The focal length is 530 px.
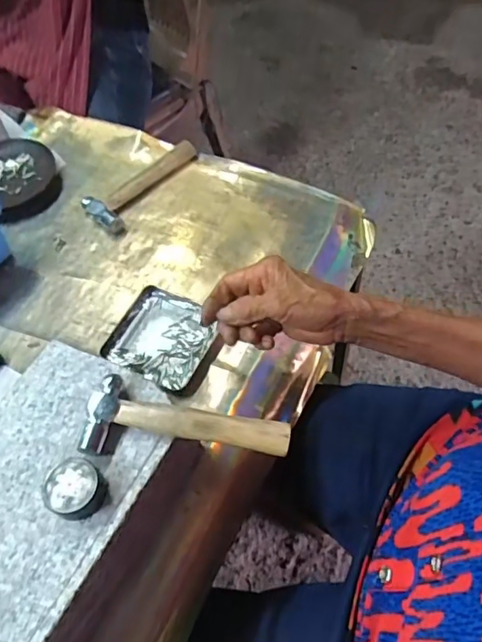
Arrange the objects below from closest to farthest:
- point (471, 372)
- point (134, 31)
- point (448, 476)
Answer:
point (448, 476)
point (471, 372)
point (134, 31)

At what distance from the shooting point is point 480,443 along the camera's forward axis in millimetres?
342

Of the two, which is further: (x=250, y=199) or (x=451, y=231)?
(x=451, y=231)

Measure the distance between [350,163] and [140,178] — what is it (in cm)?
93.0

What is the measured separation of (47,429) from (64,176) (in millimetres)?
402

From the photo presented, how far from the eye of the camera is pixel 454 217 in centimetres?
130.2

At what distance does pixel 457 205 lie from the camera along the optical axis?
1320mm

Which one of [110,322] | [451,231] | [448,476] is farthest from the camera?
[451,231]

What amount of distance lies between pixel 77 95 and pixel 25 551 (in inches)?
28.60

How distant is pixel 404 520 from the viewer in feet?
1.23

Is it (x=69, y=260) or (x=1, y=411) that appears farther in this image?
(x=69, y=260)

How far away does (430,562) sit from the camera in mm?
321

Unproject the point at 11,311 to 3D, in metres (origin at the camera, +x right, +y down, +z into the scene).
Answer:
(-0.242, -0.009, 0.579)

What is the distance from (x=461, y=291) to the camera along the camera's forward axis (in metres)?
1.19

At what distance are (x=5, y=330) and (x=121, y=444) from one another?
24.0 centimetres

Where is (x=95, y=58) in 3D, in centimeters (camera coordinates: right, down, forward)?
(-23.0, -41.8, 86.8)

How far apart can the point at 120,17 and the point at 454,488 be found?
92.9 cm

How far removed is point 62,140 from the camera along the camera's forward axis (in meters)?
0.74

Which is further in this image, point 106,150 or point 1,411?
point 106,150

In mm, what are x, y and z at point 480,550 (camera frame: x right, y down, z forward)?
(129, 124, 277)

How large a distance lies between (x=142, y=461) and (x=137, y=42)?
2.711 ft

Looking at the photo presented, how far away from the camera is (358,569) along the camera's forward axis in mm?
440

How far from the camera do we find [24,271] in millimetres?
608
